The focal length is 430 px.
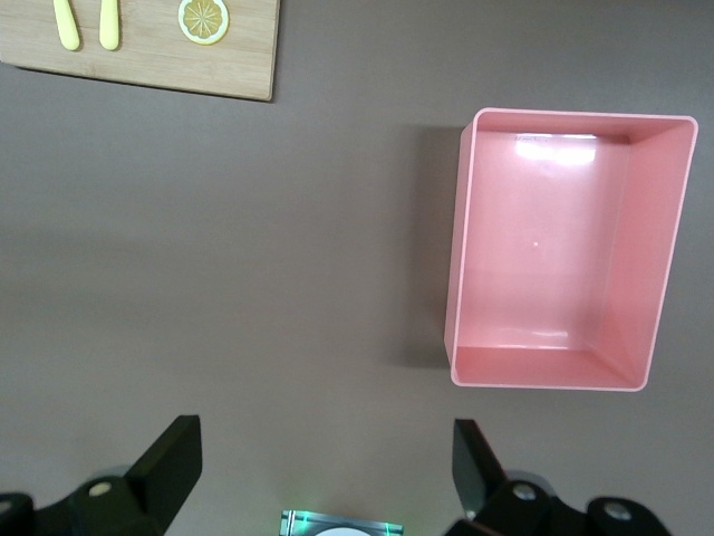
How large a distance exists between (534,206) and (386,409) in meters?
0.36

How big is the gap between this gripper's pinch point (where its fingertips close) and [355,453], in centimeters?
54.8

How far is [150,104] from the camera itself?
546 mm

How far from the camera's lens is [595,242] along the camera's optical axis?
0.59m

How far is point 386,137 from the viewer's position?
55.4 centimetres

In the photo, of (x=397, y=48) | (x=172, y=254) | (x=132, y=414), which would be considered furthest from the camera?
(x=132, y=414)

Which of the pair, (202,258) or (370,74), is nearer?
(370,74)

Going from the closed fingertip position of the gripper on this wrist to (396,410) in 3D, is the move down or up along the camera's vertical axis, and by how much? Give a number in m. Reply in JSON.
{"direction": "down", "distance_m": 0.151}

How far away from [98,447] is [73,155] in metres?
0.44

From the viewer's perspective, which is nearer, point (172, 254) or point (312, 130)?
point (312, 130)

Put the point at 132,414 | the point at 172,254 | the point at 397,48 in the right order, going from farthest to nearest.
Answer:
the point at 132,414, the point at 172,254, the point at 397,48

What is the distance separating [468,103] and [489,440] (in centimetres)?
48.8

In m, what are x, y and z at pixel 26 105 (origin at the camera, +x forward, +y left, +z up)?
(0.547, 0.426, 0.210)

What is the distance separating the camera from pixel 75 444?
0.66 m

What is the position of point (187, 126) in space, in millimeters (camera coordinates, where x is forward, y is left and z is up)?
(552, 221, 184)

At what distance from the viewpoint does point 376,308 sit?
23.95 inches

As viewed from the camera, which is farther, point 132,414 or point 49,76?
point 132,414

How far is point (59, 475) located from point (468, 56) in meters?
0.86

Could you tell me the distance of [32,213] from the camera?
1.899 ft

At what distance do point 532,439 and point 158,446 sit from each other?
2.144 feet

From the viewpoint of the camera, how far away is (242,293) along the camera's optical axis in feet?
1.98

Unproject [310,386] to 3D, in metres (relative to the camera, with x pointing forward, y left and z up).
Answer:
(0.637, 0.072, -0.173)

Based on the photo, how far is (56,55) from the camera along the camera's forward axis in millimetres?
525

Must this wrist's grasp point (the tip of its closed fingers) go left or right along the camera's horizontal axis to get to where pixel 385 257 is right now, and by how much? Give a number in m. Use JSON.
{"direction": "right", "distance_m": 0.046}

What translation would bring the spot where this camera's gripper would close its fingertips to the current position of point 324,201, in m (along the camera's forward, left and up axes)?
(0.410, 0.037, 0.150)

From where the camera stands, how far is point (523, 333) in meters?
0.62

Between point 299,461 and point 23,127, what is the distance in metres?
0.60
